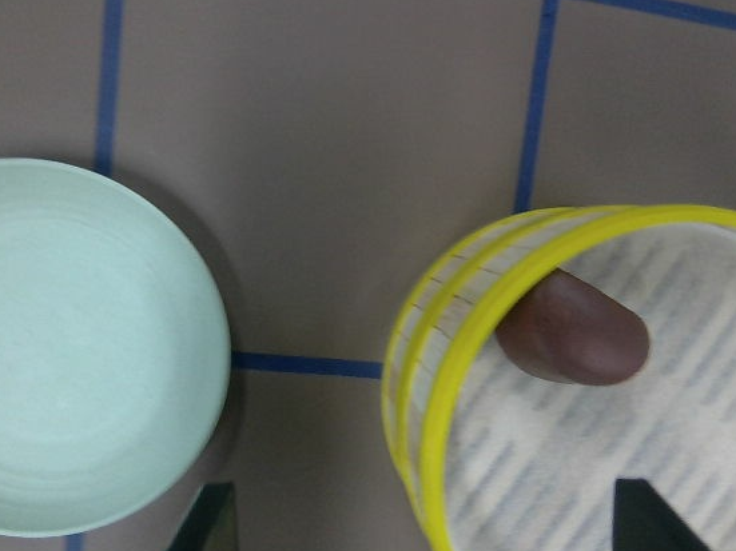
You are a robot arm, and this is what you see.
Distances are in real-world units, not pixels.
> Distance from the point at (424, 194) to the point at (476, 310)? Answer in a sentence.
The straight-line distance between the point at (476, 310) and the point at (424, 194) is 5.1 in.
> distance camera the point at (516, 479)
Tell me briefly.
The camera depth at the point at (516, 479) is 11.7 in.
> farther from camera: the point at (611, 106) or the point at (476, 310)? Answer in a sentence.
Of the point at (611, 106) and the point at (476, 310), the more remote from the camera is the point at (611, 106).
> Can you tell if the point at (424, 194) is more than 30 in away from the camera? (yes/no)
No
